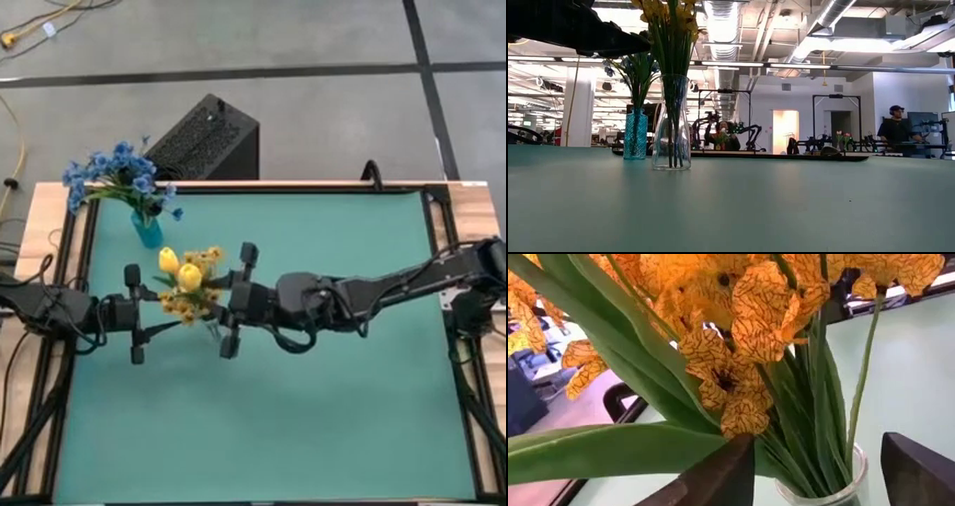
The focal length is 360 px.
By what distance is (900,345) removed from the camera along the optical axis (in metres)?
0.53

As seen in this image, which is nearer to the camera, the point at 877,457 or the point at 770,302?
the point at 770,302

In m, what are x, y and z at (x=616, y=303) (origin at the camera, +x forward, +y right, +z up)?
(0.107, -0.032, 0.021)

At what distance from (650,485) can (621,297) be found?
395mm

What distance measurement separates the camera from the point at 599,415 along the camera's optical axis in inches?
122.37

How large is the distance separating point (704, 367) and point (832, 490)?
0.08 metres

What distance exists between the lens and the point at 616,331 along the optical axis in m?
0.12

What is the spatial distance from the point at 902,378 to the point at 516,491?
269.4cm

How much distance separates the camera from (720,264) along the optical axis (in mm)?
114

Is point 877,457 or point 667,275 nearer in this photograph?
point 667,275

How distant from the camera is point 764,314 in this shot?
0.340 ft

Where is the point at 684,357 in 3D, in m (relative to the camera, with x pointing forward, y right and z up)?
(0.119, -0.015, 0.007)

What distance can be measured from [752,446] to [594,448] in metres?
0.04

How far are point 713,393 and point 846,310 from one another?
2.040 feet

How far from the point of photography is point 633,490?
470mm

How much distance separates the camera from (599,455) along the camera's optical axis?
10.8cm

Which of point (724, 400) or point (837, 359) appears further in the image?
point (837, 359)

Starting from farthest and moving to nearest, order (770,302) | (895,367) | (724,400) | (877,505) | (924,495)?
(895,367) > (877,505) > (724,400) > (770,302) > (924,495)

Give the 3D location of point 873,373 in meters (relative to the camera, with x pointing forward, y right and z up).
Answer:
(0.491, 0.206, 0.009)

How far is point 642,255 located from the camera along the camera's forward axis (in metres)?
0.12

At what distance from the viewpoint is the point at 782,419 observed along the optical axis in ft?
0.44

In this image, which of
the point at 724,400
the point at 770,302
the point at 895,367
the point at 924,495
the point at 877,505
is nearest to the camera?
the point at 924,495

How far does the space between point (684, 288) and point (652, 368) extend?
2.7cm
